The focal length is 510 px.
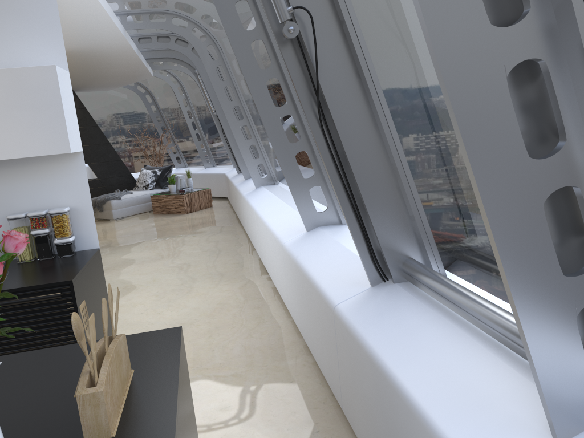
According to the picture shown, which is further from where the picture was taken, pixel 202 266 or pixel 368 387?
pixel 202 266

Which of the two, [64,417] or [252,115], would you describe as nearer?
[64,417]

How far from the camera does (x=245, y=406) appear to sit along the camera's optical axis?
2890mm

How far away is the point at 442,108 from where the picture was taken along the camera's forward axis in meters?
1.75

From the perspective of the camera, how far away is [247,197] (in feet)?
23.1

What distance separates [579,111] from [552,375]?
24.4 inches

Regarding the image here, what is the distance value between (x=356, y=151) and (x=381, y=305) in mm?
725

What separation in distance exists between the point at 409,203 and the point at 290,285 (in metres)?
1.70

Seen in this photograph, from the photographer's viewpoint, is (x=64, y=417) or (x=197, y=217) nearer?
(x=64, y=417)

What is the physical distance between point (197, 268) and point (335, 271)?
3363mm

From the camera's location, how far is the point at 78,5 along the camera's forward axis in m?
4.92

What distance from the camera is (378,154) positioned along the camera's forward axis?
7.78ft

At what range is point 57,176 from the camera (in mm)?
3371

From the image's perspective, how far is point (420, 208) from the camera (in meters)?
2.35

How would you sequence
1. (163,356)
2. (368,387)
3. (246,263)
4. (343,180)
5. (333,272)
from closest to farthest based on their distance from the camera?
(163,356), (368,387), (343,180), (333,272), (246,263)

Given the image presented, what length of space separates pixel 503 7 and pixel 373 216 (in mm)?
1365

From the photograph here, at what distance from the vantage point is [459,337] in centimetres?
185

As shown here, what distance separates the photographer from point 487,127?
1.08m

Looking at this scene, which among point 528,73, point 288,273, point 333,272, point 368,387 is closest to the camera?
point 528,73

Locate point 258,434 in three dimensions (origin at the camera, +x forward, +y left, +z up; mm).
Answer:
(2613, 175, -1115)

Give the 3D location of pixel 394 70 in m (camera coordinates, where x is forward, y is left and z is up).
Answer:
(1.99, -0.40, 0.58)

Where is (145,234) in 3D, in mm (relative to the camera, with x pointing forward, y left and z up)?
(8575, 2480, -266)

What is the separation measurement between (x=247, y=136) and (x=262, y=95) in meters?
4.90
